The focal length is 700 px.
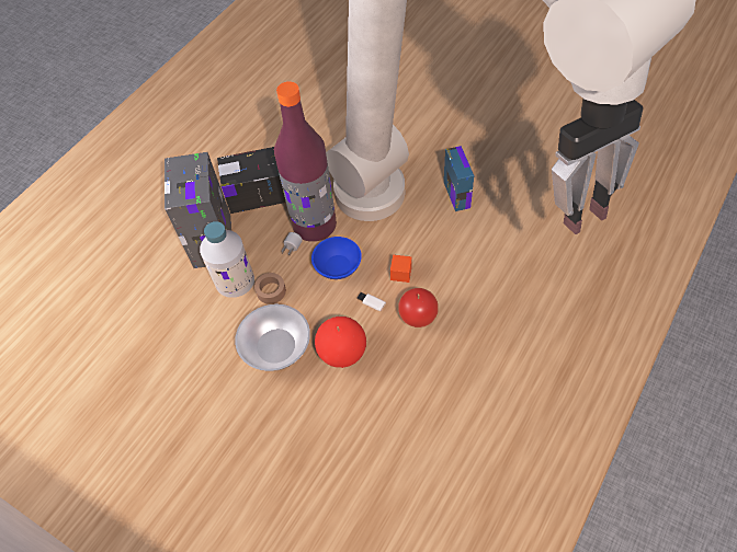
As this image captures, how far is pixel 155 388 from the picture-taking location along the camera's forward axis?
104.6cm

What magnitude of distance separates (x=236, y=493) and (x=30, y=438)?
31.7 cm

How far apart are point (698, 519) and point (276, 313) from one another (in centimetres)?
121.0

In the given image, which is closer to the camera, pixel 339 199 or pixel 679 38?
pixel 339 199

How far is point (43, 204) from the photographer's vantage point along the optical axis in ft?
4.101

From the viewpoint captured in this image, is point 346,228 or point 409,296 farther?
point 346,228

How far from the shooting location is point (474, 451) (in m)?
0.966

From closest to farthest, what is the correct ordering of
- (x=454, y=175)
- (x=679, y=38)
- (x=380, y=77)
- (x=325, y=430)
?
(x=380, y=77) → (x=325, y=430) → (x=454, y=175) → (x=679, y=38)

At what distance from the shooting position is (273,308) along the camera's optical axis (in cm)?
107.4

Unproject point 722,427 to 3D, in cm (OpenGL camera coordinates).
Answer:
(90.8, -39.0, -176.3)

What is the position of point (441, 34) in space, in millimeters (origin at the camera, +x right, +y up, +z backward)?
(151, 502, -1444)

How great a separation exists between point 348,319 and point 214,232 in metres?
0.232

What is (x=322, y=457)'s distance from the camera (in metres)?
0.975

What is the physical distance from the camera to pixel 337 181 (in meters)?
1.163

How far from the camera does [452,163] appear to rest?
3.735ft

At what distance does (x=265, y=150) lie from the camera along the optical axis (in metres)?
1.194

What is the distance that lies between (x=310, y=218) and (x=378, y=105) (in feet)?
0.756
